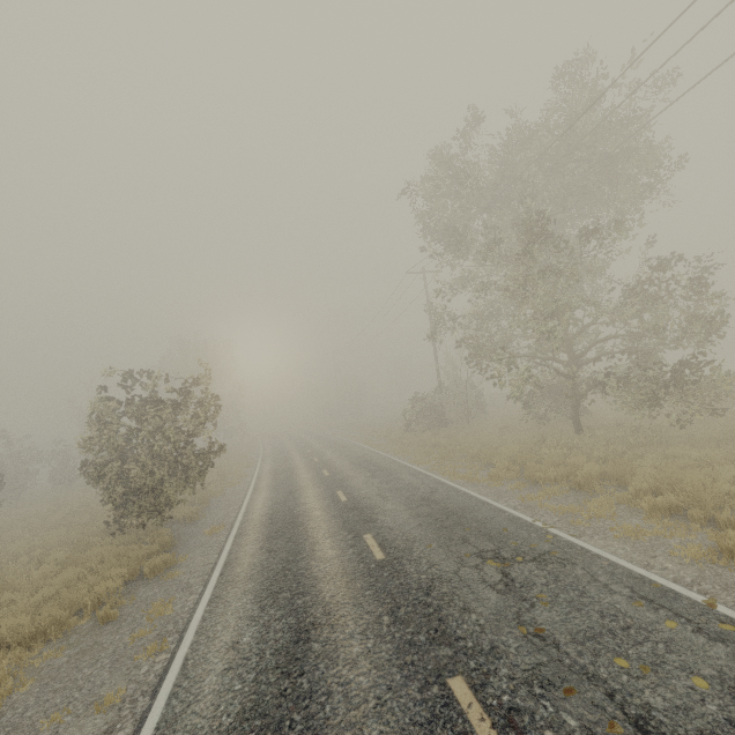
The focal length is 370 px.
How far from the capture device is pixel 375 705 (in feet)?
13.5

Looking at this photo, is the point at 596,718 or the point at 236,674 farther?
the point at 236,674

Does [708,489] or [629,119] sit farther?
[629,119]

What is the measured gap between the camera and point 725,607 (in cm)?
480

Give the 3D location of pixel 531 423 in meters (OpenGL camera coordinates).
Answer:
(9.42, -3.26, -21.29)

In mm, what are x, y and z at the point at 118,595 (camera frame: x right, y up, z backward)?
(-5751, -5285, -8529)

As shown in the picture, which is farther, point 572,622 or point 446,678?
point 572,622

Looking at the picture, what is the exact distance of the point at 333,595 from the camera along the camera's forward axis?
660 cm

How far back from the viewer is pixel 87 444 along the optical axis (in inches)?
453

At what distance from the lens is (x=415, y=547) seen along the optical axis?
795 centimetres

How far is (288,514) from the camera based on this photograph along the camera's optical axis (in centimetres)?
1220

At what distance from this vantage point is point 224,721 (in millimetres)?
4348

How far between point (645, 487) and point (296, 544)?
870cm

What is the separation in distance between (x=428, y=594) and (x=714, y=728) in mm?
3536

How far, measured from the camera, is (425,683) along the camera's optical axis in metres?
4.28

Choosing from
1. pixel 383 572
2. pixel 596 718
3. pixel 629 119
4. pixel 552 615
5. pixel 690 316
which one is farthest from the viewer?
pixel 629 119

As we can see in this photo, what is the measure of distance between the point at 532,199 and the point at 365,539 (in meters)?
12.3

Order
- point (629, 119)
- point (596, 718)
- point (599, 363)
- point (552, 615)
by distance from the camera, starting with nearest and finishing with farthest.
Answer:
point (596, 718)
point (552, 615)
point (629, 119)
point (599, 363)

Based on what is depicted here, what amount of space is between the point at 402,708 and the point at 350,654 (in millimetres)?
1186

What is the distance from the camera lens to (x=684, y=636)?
14.4 feet

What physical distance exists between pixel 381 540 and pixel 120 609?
5966 millimetres

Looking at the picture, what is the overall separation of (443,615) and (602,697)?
7.12 ft
